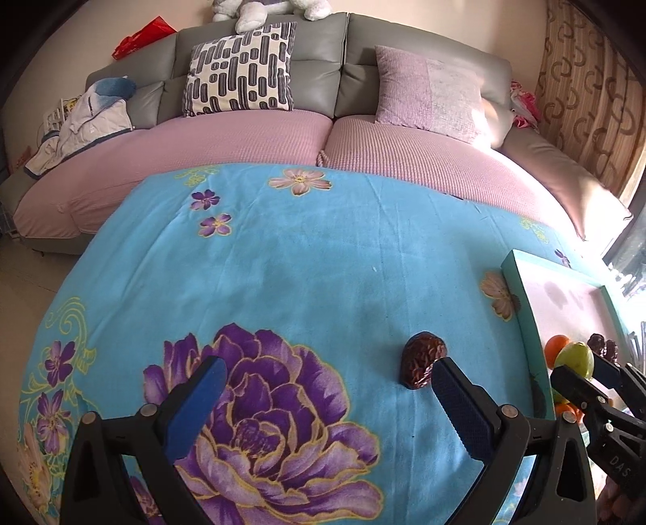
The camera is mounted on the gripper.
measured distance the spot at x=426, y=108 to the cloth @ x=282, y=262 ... 70 cm
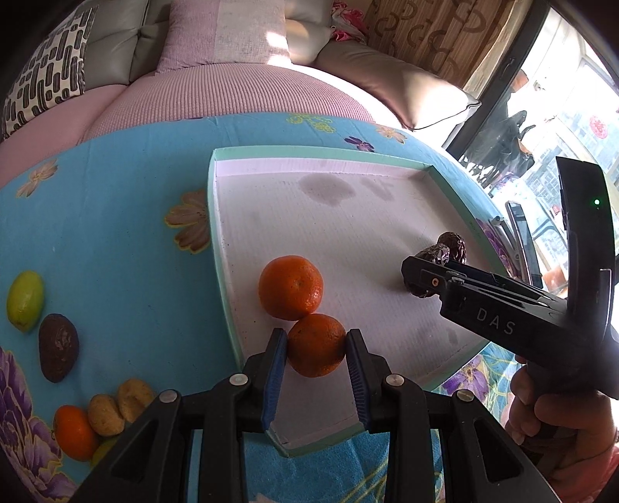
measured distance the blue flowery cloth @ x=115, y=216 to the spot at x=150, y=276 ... 8 cm
